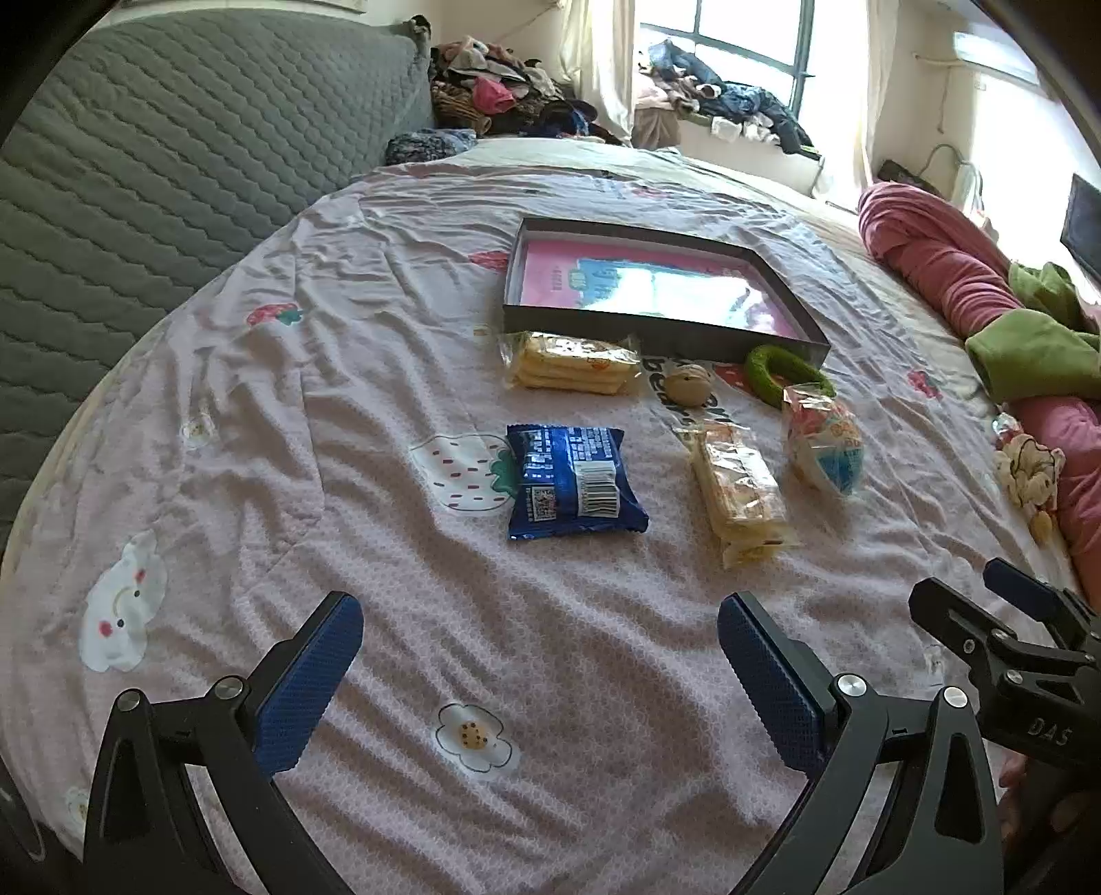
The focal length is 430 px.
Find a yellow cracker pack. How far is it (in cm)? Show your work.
Pixel: (572, 362)
Edge pixels: (511, 358), (637, 370)
Apparent size = √((637 - 511)² + (370 - 358)²) = 127 px
Physical size ≈ 9.0 cm
Distance = focal length × physical size / apparent size = 430 × 9.0 / 127 = 30.5 cm
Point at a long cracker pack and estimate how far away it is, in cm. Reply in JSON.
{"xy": [740, 489], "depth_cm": 20.3}
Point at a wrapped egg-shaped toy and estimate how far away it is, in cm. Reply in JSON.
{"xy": [824, 448], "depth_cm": 21.5}
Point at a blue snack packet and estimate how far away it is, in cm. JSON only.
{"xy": [572, 479], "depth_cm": 21.7}
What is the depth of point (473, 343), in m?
0.325
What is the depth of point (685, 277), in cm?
43.1
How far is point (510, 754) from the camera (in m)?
0.144
